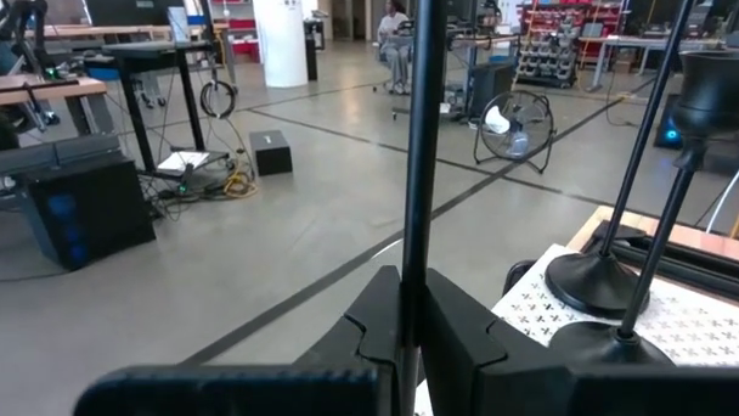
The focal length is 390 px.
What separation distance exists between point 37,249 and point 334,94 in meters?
3.929

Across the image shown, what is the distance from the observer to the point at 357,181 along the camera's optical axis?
2.977 m

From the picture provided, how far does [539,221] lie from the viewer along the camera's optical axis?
2.430 meters

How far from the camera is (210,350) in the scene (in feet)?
4.977

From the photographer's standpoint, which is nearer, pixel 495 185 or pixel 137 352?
pixel 137 352

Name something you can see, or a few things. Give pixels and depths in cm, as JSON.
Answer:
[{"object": "black holder", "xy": [413, 175], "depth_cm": 8.7}]

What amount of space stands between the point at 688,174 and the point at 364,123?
168.35 inches

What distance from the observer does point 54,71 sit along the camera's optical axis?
2.246 m

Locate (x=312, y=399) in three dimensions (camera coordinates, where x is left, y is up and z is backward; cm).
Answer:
(0.5, -1.8, -3.6)

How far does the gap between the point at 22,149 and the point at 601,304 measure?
251.2 cm

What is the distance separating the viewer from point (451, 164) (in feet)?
10.811

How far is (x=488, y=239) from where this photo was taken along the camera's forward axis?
226.5cm

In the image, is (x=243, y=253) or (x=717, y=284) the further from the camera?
(x=243, y=253)

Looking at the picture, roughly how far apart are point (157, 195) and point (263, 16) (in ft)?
11.650

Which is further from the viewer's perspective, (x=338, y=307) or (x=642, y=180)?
(x=642, y=180)

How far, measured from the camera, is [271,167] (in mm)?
3131

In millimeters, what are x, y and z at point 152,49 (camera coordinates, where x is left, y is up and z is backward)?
(1408, 1029, -2566)

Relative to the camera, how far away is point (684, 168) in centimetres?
16.5
